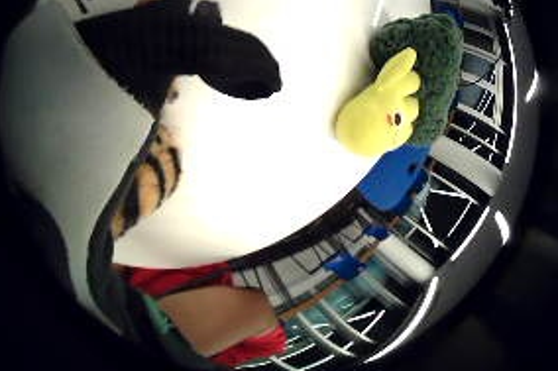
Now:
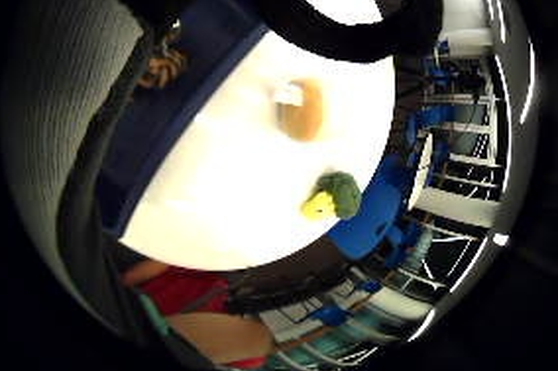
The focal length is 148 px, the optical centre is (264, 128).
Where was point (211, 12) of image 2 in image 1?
out of view
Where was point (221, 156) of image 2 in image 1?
out of view
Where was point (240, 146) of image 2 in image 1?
out of view
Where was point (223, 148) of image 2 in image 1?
out of view
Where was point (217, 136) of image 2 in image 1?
out of view
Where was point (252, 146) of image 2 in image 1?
out of view
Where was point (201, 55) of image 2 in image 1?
out of view
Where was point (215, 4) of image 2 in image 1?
out of view
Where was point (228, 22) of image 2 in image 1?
out of view
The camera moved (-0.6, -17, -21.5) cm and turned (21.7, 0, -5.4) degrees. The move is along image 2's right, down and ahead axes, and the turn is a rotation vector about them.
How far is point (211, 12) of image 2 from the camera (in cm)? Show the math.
Same point in image 1: out of view, so can't triangulate
Depth by eye ≈ 21.1 cm
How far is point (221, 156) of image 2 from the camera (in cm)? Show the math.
Same point in image 1: out of view, so can't triangulate
Depth by eye ≈ 25.5 cm
